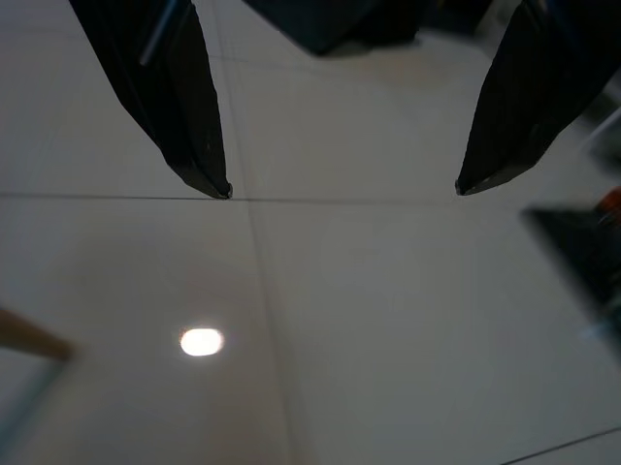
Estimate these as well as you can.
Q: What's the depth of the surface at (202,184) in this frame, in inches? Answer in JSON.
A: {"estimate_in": 4.1}
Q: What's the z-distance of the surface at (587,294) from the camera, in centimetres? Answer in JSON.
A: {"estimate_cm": 93.6}
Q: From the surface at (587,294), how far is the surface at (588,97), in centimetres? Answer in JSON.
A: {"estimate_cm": 108.3}
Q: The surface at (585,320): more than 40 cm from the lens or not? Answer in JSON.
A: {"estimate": true}
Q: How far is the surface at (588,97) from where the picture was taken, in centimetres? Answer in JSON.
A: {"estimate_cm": 7.4}
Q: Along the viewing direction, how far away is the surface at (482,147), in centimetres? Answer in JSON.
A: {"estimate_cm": 9.8}
